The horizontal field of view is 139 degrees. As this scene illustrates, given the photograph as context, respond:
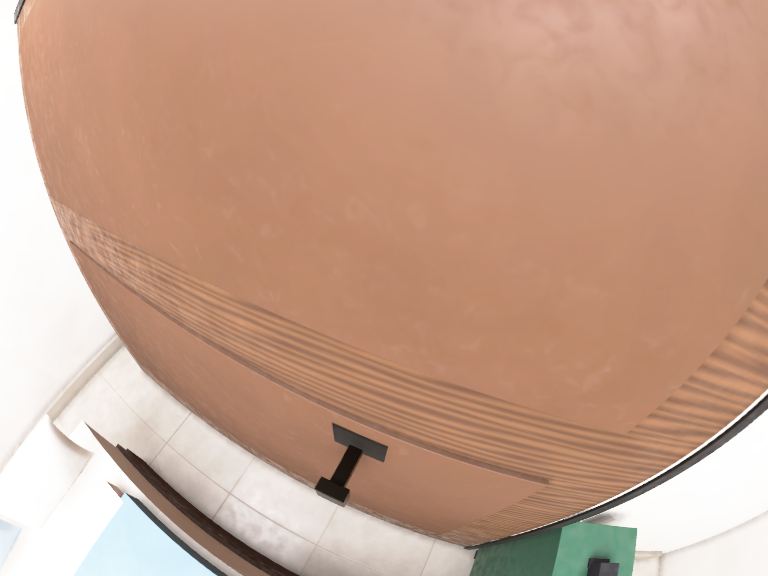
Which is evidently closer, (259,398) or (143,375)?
(259,398)

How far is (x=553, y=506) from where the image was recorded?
520 mm

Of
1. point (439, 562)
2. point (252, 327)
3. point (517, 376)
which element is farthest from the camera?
point (439, 562)

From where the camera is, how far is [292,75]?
0.210 metres

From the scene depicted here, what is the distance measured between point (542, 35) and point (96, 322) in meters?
2.560

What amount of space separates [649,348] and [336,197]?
1.072 feet

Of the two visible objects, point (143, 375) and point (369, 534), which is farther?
point (143, 375)

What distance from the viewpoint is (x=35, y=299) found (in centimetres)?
105.3

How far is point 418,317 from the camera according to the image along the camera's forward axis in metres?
0.316

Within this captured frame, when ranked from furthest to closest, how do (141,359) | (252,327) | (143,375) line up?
(143,375) > (141,359) > (252,327)

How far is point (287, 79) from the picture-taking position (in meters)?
0.214

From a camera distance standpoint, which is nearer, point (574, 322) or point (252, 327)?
point (574, 322)

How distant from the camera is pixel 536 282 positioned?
0.786 feet

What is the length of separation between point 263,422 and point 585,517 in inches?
34.93

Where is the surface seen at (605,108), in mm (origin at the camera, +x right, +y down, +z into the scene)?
(140, -114, 143)

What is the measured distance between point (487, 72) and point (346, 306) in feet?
0.878

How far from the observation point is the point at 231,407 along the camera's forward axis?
0.880 meters

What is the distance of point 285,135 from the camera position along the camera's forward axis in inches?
9.77

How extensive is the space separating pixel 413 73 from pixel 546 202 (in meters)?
0.129

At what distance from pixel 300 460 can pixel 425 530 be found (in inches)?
26.31

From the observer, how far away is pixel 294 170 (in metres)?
0.268

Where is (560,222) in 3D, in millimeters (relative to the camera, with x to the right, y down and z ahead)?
(129, -48, 203)

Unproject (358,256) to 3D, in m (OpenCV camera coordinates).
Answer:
(-0.024, -0.030, 0.299)
